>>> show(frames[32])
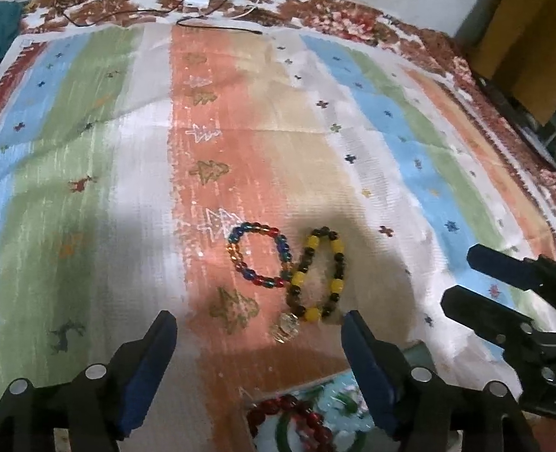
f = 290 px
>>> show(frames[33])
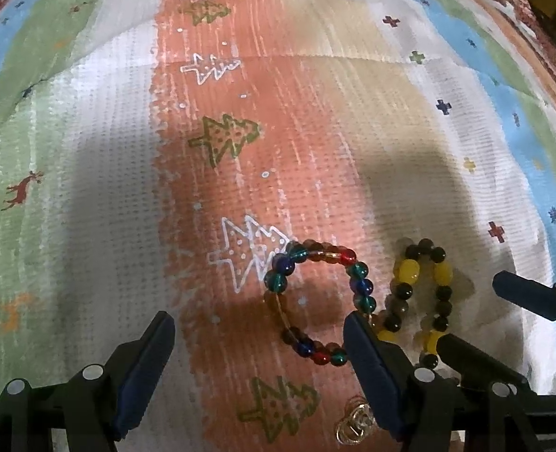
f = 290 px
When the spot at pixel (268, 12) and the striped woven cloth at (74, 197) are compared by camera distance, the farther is the spot at pixel (268, 12).
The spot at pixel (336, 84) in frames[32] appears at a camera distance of 0.488 metres.
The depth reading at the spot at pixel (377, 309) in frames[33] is 0.145 metres.
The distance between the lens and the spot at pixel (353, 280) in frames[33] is 0.147 metres.
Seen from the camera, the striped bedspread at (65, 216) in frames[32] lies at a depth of 0.221 metres.
